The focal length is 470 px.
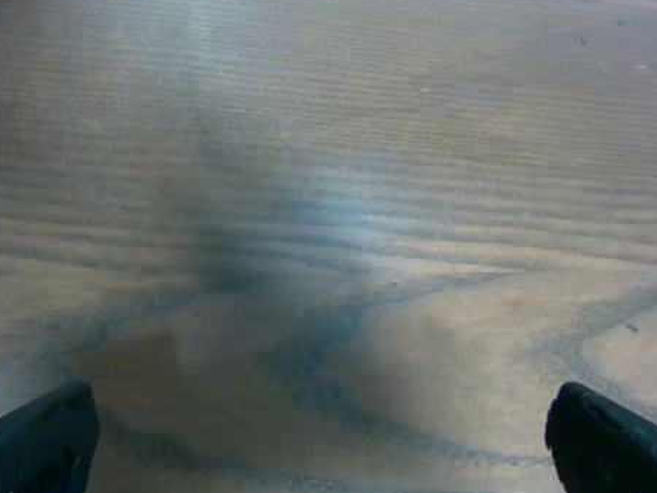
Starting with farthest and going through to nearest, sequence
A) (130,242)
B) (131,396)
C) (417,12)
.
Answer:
1. (417,12)
2. (130,242)
3. (131,396)

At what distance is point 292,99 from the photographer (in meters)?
0.223

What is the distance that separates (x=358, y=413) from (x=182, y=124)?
0.465 feet

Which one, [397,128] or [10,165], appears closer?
[10,165]

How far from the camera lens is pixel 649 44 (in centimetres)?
29.2

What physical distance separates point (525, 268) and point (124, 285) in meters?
0.168

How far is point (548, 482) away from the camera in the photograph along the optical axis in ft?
0.584

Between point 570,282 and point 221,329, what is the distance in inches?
6.06

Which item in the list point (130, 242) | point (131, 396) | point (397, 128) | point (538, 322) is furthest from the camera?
point (397, 128)

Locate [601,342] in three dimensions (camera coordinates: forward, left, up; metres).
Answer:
(0.205, -0.118, -0.041)

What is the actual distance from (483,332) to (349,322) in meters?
0.057

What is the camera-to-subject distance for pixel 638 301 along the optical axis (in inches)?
8.53

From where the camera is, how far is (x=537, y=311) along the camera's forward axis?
205 mm

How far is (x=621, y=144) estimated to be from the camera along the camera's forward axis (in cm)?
25.3

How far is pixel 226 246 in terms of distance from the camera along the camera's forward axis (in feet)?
0.619

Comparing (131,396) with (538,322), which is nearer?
(131,396)

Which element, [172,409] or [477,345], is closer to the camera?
[172,409]

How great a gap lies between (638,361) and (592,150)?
10.9cm

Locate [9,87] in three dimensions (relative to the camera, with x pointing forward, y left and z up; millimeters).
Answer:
(197, 137, 68)

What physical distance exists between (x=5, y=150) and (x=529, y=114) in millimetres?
247

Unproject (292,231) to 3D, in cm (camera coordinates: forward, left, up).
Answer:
(19.7, 1.5, 0.6)

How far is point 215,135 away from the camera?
8.17 inches

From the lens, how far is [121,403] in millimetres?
160
